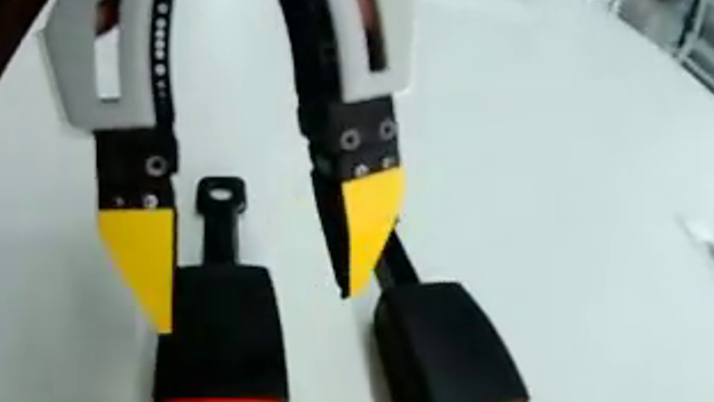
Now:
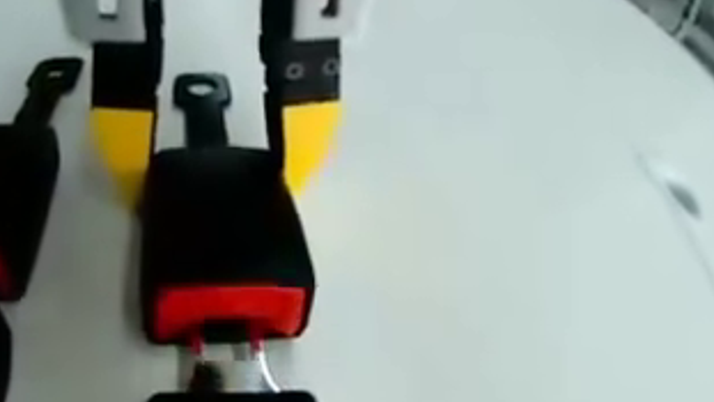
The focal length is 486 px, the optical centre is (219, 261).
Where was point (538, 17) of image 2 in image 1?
[583, 85]
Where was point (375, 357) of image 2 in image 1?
out of view
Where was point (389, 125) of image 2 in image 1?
[507, 234]
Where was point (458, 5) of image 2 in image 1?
[521, 87]
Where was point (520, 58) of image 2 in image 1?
[581, 140]
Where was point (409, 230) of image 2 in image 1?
[541, 332]
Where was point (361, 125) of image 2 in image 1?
[488, 237]
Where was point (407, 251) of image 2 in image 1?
[542, 351]
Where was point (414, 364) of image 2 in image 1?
out of view
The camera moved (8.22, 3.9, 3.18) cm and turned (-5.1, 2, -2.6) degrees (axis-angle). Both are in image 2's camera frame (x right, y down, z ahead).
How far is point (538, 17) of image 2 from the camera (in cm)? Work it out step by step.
In image 1: (583, 85)
Lens distortion: too large to triangulate
Estimated depth ~ 40.2 cm
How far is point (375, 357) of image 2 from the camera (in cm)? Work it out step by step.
In image 1: out of view, so can't triangulate
Estimated depth ~ 15.8 cm
